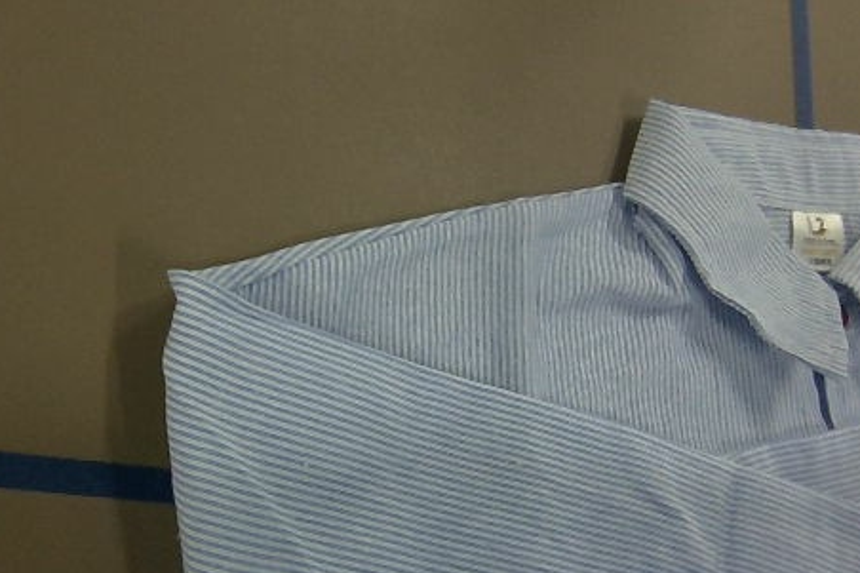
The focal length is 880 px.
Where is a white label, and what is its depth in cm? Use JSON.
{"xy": [815, 231], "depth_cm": 35.9}
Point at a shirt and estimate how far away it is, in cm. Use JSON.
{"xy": [583, 427], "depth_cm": 30.4}
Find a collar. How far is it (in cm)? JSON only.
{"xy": [701, 174], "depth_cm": 33.2}
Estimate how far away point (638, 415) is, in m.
0.315
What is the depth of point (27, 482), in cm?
24.6
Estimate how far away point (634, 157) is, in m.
0.330
